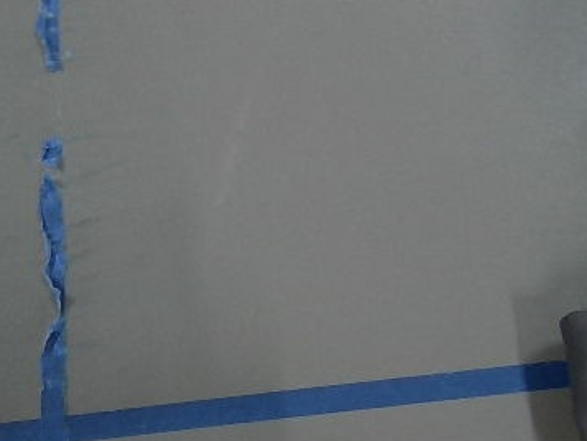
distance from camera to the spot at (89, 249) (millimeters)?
303 mm.
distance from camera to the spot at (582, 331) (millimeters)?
278 mm.
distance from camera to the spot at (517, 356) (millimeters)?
278 mm.
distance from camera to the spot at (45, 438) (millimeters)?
283 mm.
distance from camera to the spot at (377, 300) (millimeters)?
289 mm.
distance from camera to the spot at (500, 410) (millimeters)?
273 mm.
